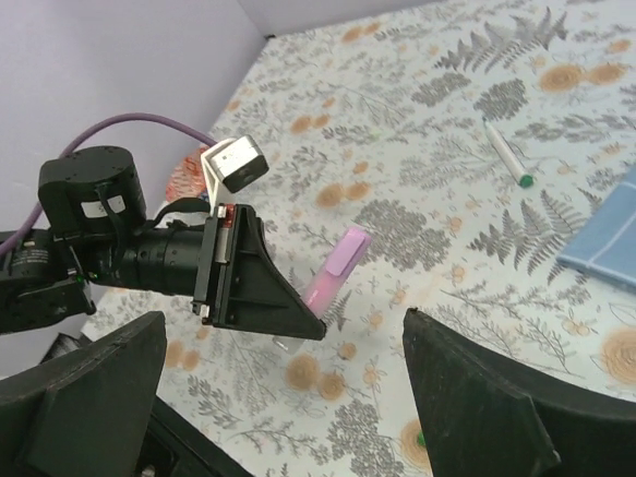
Input: Tell me whether the jaws would still fall short of the pink-lilac pen at 345,257 once pushed 10 inches along their axis.
1. No
2. Yes
Output: 1
Input: How far left/right must the TCP travel to sit in line with the pink-lilac pen at 345,257?
1. 1.8 inches to the right
2. 1.8 inches to the left
Output: 1
